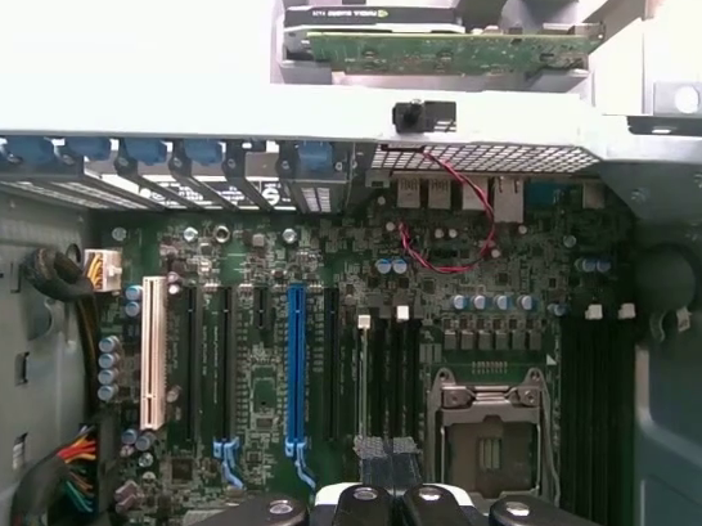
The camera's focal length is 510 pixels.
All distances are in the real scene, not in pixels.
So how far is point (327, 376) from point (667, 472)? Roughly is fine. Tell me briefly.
Looks like 20 centimetres.
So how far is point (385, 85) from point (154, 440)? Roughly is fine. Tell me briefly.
Looks like 26 centimetres.
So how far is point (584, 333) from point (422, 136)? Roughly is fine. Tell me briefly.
Looks like 21 centimetres.
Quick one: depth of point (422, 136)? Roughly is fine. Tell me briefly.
Estimated at 16 centimetres.
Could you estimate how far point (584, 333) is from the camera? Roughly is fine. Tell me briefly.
Looks like 31 centimetres.
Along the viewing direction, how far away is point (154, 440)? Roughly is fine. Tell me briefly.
30 centimetres.
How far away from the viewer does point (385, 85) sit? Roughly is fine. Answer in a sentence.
It's 32 centimetres away.
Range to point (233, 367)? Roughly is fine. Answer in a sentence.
The depth is 30 centimetres.
